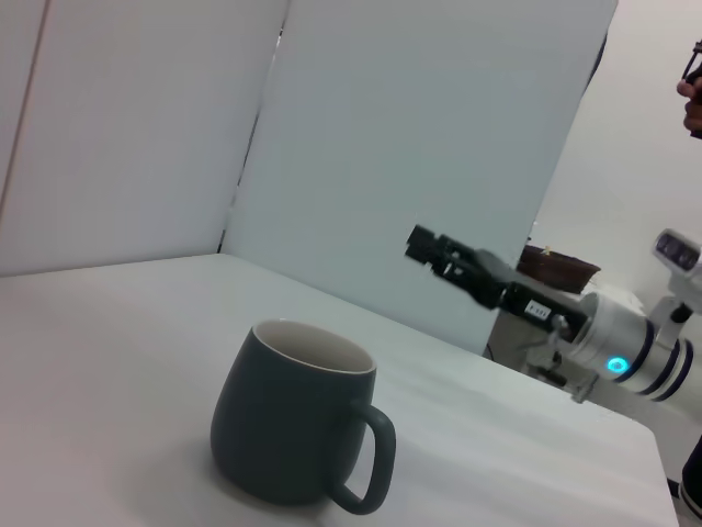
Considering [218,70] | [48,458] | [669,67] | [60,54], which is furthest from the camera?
[669,67]

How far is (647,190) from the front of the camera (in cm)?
206.1

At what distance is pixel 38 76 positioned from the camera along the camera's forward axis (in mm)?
562

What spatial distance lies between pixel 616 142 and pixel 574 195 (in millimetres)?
201

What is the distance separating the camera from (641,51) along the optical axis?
6.607 ft

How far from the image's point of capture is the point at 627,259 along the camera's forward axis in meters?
2.127

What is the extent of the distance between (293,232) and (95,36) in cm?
40.2

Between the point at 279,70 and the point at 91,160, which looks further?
the point at 279,70

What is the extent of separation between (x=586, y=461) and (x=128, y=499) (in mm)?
428

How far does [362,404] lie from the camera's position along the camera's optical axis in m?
0.390

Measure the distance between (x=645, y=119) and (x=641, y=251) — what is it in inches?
15.95

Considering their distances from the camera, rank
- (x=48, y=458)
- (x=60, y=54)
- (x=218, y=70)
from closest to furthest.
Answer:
(x=48, y=458)
(x=60, y=54)
(x=218, y=70)

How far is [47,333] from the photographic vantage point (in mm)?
523

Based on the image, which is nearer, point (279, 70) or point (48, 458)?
point (48, 458)

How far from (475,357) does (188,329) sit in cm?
39.3

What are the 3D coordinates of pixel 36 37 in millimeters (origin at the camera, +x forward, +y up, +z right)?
(546, 185, -248)

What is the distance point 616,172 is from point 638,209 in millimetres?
130

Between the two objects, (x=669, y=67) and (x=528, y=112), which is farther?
(x=669, y=67)

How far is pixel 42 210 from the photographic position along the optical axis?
619 mm

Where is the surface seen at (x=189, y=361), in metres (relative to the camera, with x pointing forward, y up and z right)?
(0.553, -0.079, -0.127)

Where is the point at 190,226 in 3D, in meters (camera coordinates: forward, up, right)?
(0.873, 0.052, -0.200)

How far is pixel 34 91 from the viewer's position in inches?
22.22

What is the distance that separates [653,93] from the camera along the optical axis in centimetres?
202.4
